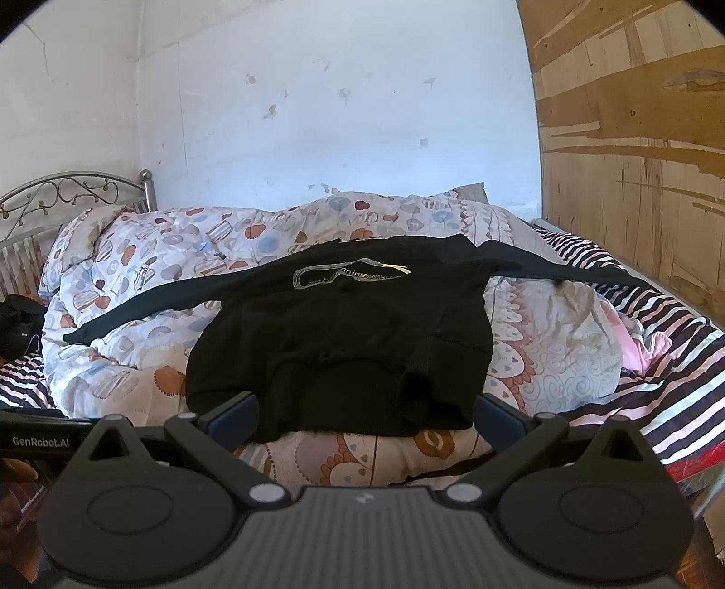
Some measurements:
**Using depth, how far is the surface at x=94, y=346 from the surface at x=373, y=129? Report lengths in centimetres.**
154.9 centimetres

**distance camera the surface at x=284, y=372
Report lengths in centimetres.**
32.7 centimetres

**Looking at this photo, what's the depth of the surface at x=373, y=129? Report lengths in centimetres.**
153.6 centimetres

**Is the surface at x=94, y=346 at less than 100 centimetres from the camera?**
Yes

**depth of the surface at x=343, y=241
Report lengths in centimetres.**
77.4 centimetres

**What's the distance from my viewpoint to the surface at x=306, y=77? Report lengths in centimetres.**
144.0 centimetres

